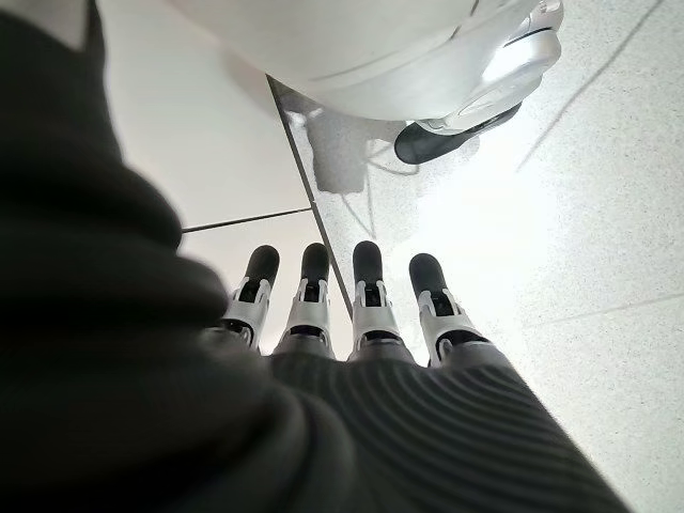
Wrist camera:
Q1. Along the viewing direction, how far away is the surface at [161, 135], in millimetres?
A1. I'd say 259 mm.

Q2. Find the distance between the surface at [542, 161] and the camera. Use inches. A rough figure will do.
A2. Estimated at 19 in.

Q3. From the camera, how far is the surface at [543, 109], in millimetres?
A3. Depth: 475 mm.

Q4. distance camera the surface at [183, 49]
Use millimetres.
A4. Approximately 326 mm.

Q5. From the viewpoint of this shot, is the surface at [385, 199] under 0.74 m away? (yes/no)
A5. Yes

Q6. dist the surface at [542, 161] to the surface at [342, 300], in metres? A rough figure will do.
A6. About 0.38 m, straight-line.

